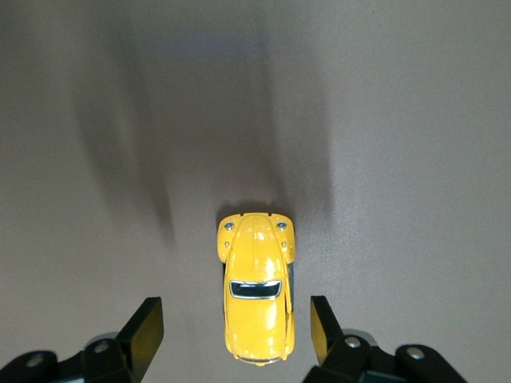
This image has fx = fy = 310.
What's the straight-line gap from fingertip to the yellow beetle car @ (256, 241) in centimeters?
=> 3.5 cm
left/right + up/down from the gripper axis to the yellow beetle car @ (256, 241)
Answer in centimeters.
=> 1.1 cm to the right; 3.2 cm up
